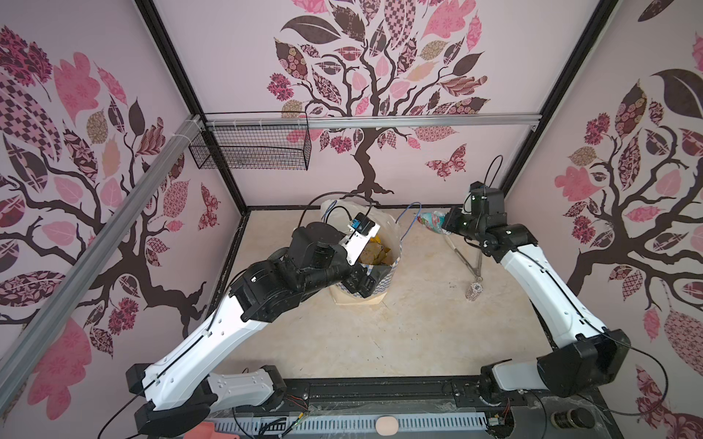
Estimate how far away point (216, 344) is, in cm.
37.7
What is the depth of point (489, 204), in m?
0.566
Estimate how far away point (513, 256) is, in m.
0.509
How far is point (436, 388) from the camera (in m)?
0.776
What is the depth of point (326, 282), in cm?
46.2
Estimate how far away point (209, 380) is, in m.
0.496
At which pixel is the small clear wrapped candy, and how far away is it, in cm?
(476, 288), 90.2 cm
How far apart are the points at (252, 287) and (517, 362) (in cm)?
57.9
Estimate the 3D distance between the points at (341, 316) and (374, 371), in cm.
20.5
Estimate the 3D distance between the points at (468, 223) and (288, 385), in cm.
67.6
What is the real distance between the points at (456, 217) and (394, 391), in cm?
53.7
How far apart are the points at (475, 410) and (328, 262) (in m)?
0.658
